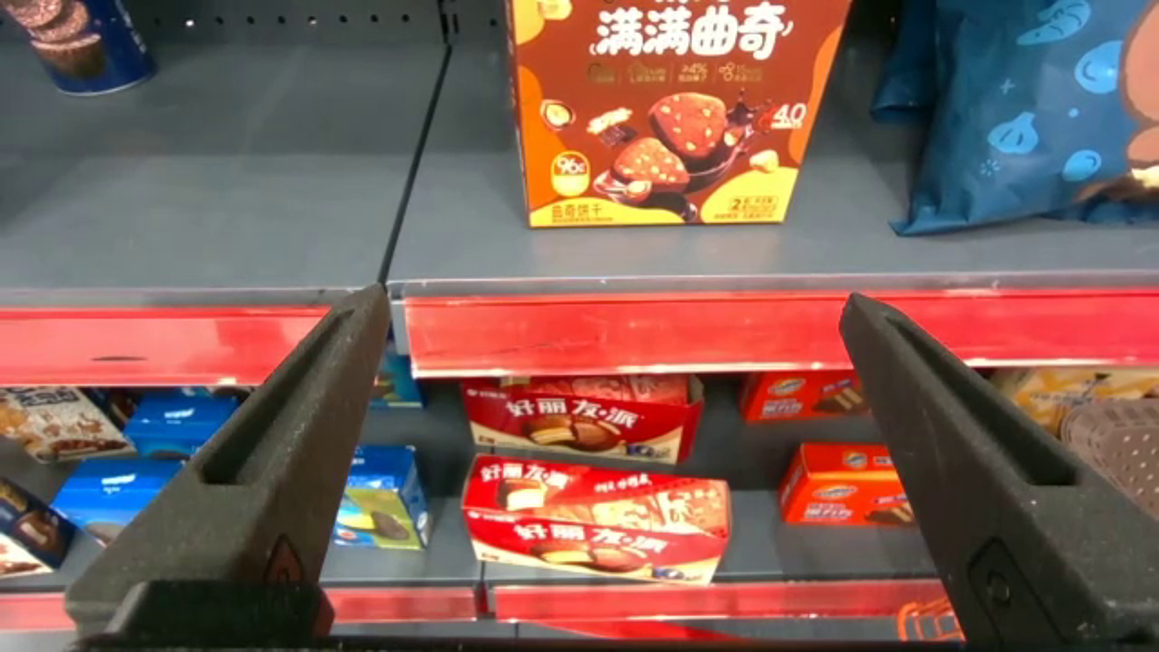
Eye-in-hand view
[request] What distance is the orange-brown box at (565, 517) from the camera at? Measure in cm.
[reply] That's 51.6 cm.
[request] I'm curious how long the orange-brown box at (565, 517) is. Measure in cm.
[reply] around 23.3 cm
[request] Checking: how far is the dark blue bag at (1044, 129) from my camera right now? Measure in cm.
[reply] Maybe 26.3 cm.
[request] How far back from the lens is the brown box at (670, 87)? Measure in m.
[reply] The depth is 0.256 m.
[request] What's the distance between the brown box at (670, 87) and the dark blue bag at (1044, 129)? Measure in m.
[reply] Around 0.170 m, point to point.
